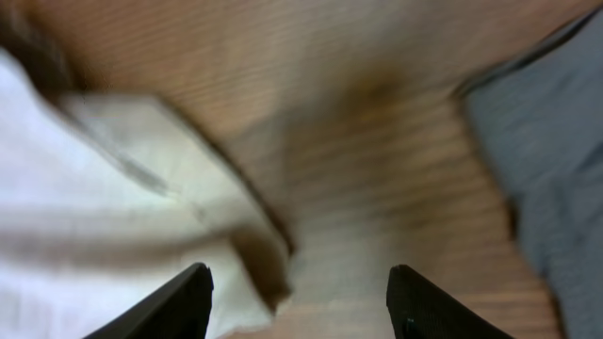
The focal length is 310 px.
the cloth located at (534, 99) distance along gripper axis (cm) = 6.0
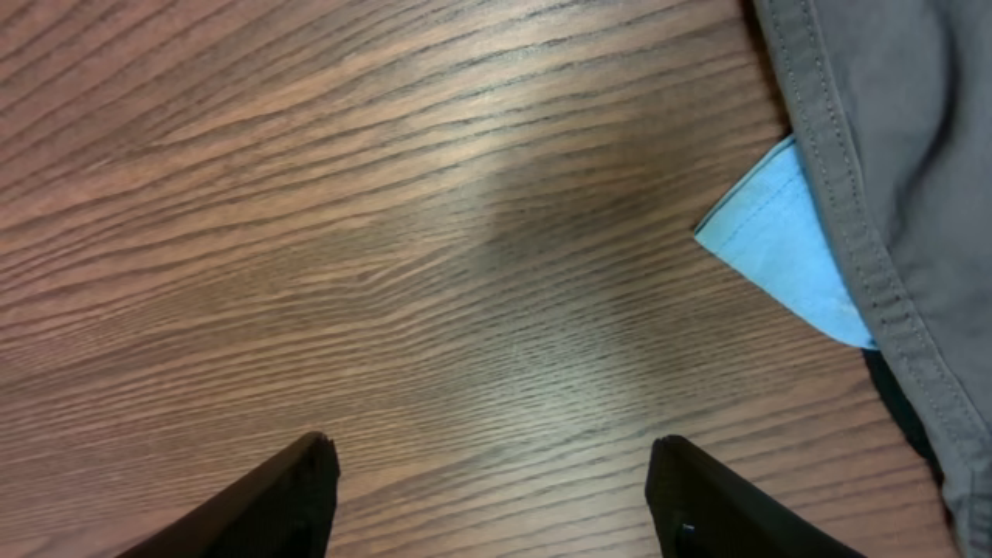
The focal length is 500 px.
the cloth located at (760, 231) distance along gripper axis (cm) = 8.9
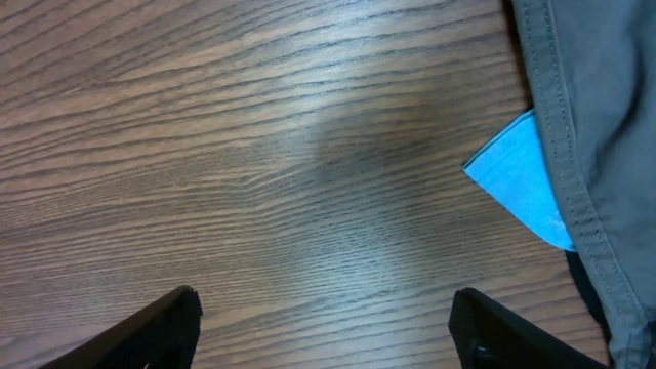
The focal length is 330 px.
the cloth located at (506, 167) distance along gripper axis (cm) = 8.9
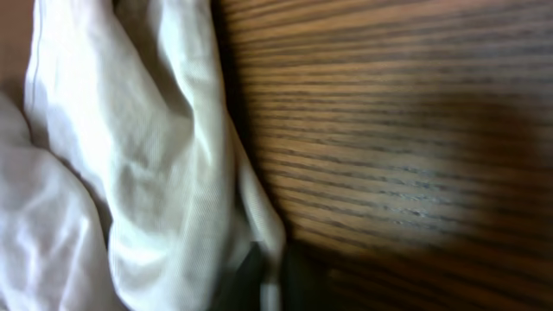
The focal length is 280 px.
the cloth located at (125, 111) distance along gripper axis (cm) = 4.6
